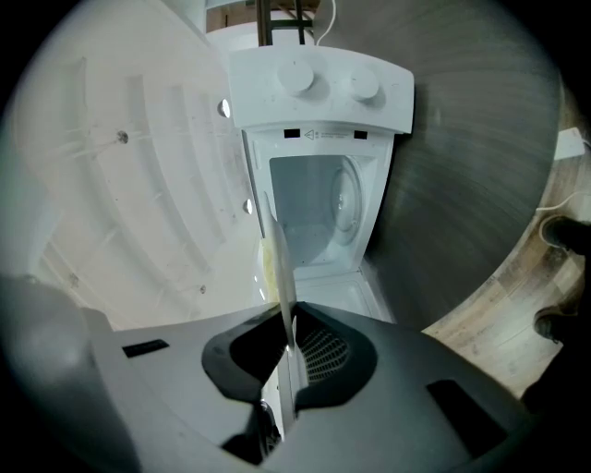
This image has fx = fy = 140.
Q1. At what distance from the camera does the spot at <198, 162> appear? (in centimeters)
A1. 364.9 cm

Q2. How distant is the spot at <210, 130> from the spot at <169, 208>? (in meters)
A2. 3.323 m

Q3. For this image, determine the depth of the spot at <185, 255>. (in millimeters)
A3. 3256 mm

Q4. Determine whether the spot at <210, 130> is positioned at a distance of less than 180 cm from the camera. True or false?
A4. False

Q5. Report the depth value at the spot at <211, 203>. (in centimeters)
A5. 455.4 cm

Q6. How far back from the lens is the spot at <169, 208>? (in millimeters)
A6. 2776 mm

